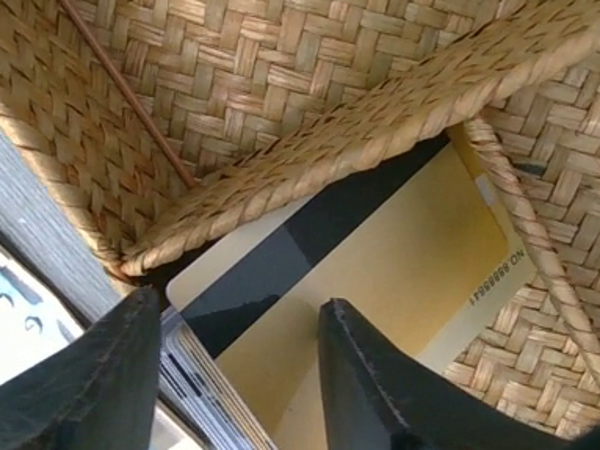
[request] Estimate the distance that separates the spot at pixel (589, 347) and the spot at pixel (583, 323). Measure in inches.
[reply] 0.3
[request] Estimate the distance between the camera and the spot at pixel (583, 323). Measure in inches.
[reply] 7.9
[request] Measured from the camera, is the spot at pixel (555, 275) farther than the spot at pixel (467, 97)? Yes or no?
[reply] yes
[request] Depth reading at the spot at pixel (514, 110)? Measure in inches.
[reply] 7.3
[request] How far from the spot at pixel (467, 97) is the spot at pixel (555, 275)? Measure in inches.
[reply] 3.5
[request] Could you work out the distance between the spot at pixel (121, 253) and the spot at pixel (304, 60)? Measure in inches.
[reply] 2.9
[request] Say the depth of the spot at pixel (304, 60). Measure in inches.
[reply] 7.4
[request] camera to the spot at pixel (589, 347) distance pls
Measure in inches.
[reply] 8.0
